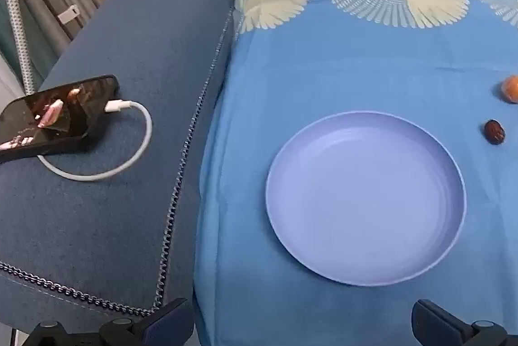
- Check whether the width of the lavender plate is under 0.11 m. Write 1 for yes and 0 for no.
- 0
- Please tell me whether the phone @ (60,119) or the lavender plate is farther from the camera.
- the lavender plate
